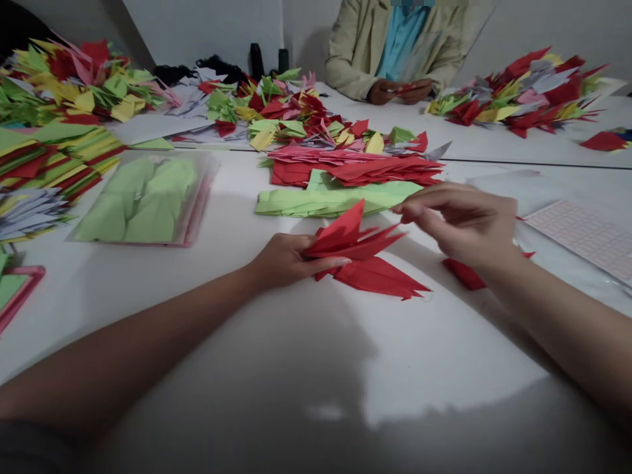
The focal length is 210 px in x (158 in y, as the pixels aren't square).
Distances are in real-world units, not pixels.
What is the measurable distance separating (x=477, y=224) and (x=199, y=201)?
0.349 meters

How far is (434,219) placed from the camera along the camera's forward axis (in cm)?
18.1

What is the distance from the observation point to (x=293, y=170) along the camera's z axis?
370mm

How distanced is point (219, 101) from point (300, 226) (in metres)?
0.485

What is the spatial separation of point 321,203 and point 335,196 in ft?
0.093

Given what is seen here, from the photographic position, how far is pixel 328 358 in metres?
0.225

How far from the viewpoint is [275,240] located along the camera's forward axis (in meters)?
0.236

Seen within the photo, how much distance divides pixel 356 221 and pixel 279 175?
213 mm

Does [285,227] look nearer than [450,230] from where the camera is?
No

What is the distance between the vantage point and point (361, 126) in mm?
467

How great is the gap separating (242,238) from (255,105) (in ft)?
1.451

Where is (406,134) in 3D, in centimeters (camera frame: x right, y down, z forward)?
(18.5, -28.0, 44.4)

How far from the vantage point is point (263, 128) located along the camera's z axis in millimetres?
416

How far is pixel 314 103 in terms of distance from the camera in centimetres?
46.5

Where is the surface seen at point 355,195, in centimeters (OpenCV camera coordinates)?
(6.1, -8.7, 33.4)

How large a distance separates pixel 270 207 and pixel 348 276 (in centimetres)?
18.5

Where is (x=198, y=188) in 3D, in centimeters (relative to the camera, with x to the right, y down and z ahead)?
(-18.6, -10.1, 31.6)

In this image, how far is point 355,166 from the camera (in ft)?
1.100

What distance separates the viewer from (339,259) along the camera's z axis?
24.4cm

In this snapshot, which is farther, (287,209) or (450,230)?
(287,209)
